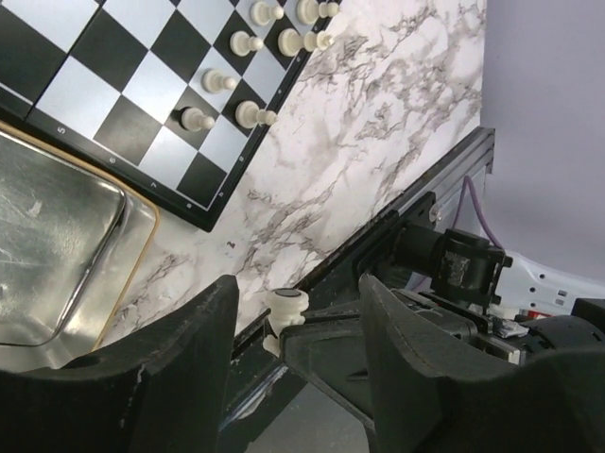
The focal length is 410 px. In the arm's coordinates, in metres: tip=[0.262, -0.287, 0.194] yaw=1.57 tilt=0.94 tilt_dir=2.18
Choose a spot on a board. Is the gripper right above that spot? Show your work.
Board: at (92, 66)
Going straight down, the gripper lands at: (96, 192)
Gap right in the image: about 0.006 m
Gap up in the image: about 0.073 m
Image right, in the arm's axes = (cos(yaw), sin(yaw)) = (cos(1.57), sin(1.57)) = (0.001, 1.000)
Image up, in the arm's axes = (-sin(yaw), cos(yaw)) = (-1.000, 0.001)
Move = gap right * image right + gap up * image up = 0.006 * (0.001, 1.000) + 0.073 * (-1.000, 0.001) = (-0.073, 0.006) m
Target = tip + move = (0.262, -0.287) + (-0.073, 0.006) = (0.189, -0.281) m
Distance to move = sqrt((-0.073)^2 + 0.006^2) = 0.073 m
Lined up (within 0.02 m)? 0.073 >= 0.02, so no
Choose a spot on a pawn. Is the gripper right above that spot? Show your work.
Pawn: at (245, 42)
Going straight down, the gripper lands at: (96, 192)
Gap right in the image: about 0.106 m
Gap up in the image: about 0.088 m
Image right, in the arm's axes = (cos(yaw), sin(yaw)) = (cos(1.57), sin(1.57)) = (0.001, 1.000)
Image up, in the arm's axes = (-sin(yaw), cos(yaw)) = (-1.000, 0.001)
Move = gap right * image right + gap up * image up = 0.106 * (0.001, 1.000) + 0.088 * (-1.000, 0.001) = (-0.088, 0.106) m
Target = tip + move = (0.262, -0.287) + (-0.088, 0.106) = (0.174, -0.181) m
Distance to move = sqrt((-0.088)^2 + 0.106^2) = 0.138 m
Lined up (within 0.02 m)? 0.138 >= 0.02, so no
